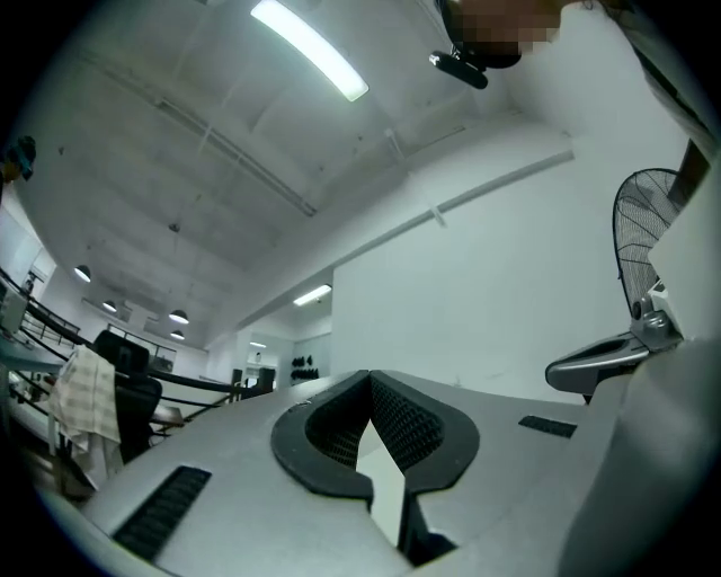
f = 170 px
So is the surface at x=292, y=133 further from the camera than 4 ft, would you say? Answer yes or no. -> yes
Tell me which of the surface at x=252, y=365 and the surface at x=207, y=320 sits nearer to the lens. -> the surface at x=252, y=365
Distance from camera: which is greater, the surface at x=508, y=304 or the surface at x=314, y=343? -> the surface at x=314, y=343
